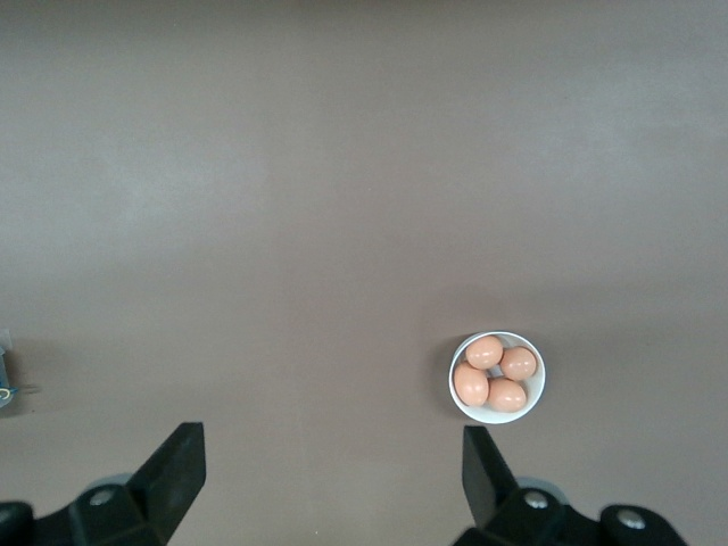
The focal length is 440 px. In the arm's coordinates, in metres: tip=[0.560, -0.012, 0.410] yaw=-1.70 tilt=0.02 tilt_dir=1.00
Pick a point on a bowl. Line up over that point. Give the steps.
Bowl: at (484, 414)
Going straight down, the gripper lands at: (361, 287)
Offset right in the image ≈ 0.150 m
Offset up in the image ≈ -0.156 m
Image right, in the arm's axes = (cos(yaw), sin(yaw)) = (cos(-1.70), sin(-1.70)) = (-0.129, -0.992)
Image up, in the arm's axes = (-sin(yaw), cos(yaw)) = (0.992, -0.129)
Move = offset right * image right + offset up * image up = 0.150 * (-0.129, -0.992) + (-0.156) * (0.992, -0.129) = (-0.174, -0.129) m
New position = tip + move = (0.560, -0.012) + (-0.174, -0.129) = (0.386, -0.141) m
Distance to move = sqrt((-0.174)^2 + (-0.129)^2) = 0.217 m
Lined up already (within 0.02 m)? 0.217 >= 0.02, so no
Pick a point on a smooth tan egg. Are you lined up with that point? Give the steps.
Smooth tan egg: at (469, 380)
Going straight down, the gripper lands at: (361, 287)
Offset right in the image ≈ 0.132 m
Offset up in the image ≈ -0.112 m
Image right, in the arm's axes = (cos(yaw), sin(yaw)) = (cos(-1.70), sin(-1.70)) = (-0.129, -0.992)
Image up, in the arm's axes = (-sin(yaw), cos(yaw)) = (0.992, -0.129)
Move = offset right * image right + offset up * image up = 0.132 * (-0.129, -0.992) + (-0.112) * (0.992, -0.129) = (-0.128, -0.116) m
New position = tip + move = (0.560, -0.012) + (-0.128, -0.116) = (0.432, -0.128) m
Distance to move = sqrt((-0.128)^2 + (-0.116)^2) = 0.173 m
Lined up (within 0.02 m)? 0.173 >= 0.02, so no
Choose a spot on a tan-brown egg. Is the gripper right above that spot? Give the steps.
Tan-brown egg: at (506, 397)
Going straight down, the gripper lands at: (361, 287)
Offset right in the image ≈ 0.172 m
Offset up in the image ≈ -0.126 m
Image right, in the arm's axes = (cos(yaw), sin(yaw)) = (cos(-1.70), sin(-1.70)) = (-0.129, -0.992)
Image up, in the arm's axes = (-sin(yaw), cos(yaw)) = (0.992, -0.129)
Move = offset right * image right + offset up * image up = 0.172 * (-0.129, -0.992) + (-0.126) * (0.992, -0.129) = (-0.147, -0.154) m
New position = tip + move = (0.560, -0.012) + (-0.147, -0.154) = (0.413, -0.166) m
Distance to move = sqrt((-0.147)^2 + (-0.154)^2) = 0.213 m
Lined up (within 0.02 m)? 0.213 >= 0.02, so no
